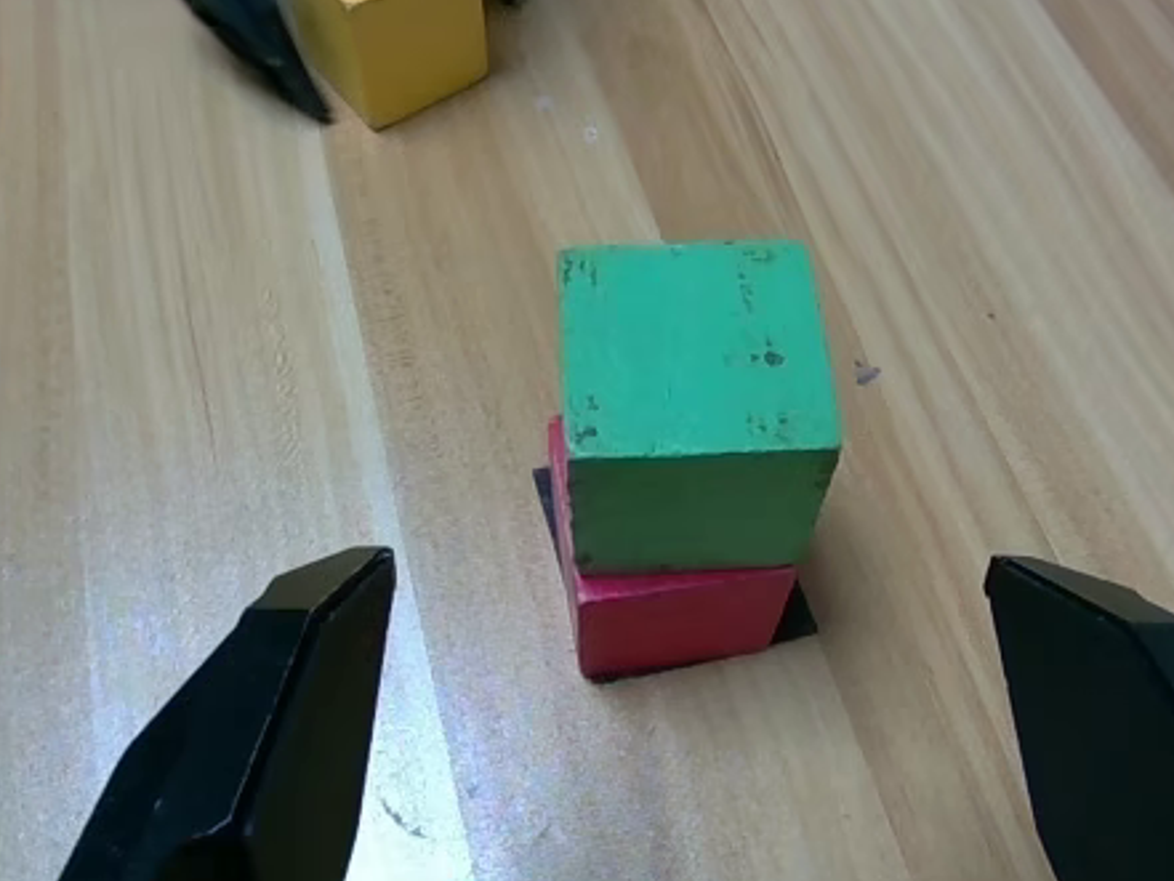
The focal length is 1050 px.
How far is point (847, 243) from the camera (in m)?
0.28
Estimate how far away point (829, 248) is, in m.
0.28
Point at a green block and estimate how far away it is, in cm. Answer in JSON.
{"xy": [704, 429], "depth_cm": 15.4}
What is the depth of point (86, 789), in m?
0.21
